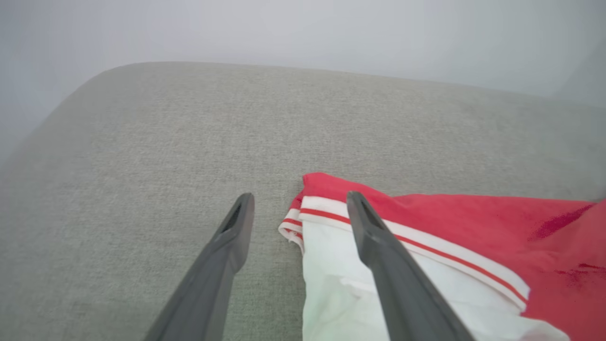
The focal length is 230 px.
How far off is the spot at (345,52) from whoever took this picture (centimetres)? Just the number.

49.1

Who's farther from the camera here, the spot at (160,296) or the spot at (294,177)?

spot at (294,177)

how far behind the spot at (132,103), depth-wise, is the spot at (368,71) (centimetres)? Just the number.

24.2

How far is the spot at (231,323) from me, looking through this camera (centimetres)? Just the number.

14.0

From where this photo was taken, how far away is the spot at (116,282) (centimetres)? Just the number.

14.8

